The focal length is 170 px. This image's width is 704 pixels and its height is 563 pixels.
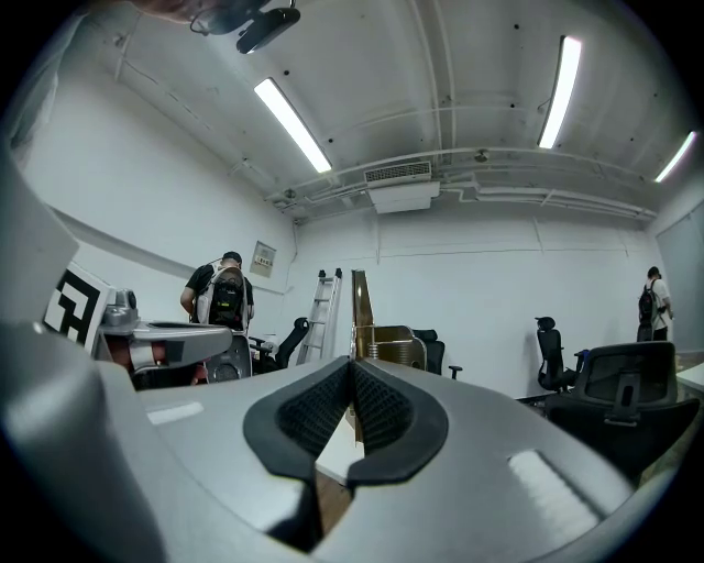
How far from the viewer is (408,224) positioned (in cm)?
466.0

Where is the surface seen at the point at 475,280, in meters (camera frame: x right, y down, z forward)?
(3.225, -0.001, 3.533)

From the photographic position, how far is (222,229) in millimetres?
3722

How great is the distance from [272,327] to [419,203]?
5865 mm

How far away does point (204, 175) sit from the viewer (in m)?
3.057

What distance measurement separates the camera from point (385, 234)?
192.52 inches

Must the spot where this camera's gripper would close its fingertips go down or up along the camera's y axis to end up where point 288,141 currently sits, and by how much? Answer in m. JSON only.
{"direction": "up", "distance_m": 3.562}

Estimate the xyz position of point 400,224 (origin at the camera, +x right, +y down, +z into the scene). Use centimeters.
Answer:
(166.5, -169.9, 475.8)

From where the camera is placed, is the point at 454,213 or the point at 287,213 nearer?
the point at 454,213

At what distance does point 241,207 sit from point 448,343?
259.44 inches

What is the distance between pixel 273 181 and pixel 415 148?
404.2 cm

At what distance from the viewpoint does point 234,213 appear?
4000 millimetres

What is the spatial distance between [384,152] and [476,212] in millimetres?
3099

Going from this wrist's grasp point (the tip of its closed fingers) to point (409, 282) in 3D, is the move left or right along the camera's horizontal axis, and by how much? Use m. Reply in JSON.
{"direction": "right", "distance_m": 1.694}

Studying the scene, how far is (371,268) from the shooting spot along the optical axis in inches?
188.40

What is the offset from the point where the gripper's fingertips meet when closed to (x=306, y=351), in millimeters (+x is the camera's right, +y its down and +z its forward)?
(-1118, 1957, 4381)

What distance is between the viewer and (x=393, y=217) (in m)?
4.937

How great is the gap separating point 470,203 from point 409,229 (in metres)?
2.042

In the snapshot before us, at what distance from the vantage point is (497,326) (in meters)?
3.056

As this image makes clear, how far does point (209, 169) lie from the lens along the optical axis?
315.6 centimetres

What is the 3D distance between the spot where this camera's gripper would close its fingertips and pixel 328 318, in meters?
4.436

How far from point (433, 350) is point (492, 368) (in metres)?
1.665

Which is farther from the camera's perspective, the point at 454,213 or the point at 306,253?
the point at 306,253

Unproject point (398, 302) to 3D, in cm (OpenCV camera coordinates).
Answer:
(138.0, 57.4, 421.4)

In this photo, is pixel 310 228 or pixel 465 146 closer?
pixel 465 146
